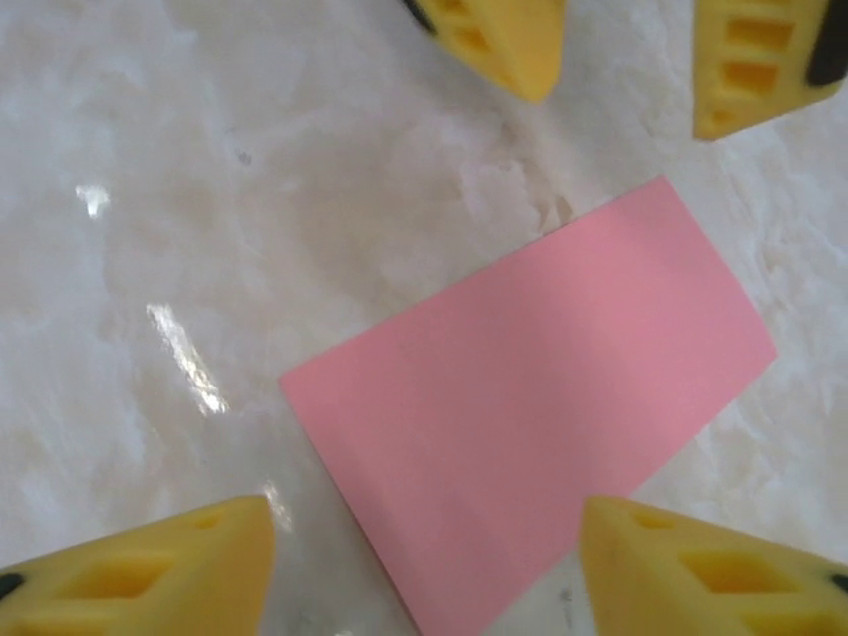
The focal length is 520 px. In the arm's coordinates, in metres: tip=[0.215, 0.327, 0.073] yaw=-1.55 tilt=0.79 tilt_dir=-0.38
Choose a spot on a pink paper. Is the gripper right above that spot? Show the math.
Pink paper: at (537, 387)
Spot straight below the gripper: (343, 499)
Gap right in the image ~ 0.068 m
Gap up in the image ~ 0.037 m
Image right, in the arm's axes = (cos(yaw), sin(yaw)) = (cos(-1.55), sin(-1.55)) = (0.021, -1.000)
Image up, in the arm's axes = (-sin(yaw), cos(yaw)) = (1.000, 0.021)
Move = gap right * image right + gap up * image up = 0.068 * (0.021, -1.000) + 0.037 * (1.000, 0.021) = (0.038, -0.067) m
Goal = tip + move = (0.215, 0.327) + (0.038, -0.067) = (0.253, 0.260) m
Length of the move = sqrt(0.038**2 + (-0.067)**2) = 0.077 m
Lined up (within 0.02 m)? 0.077 >= 0.02, so no
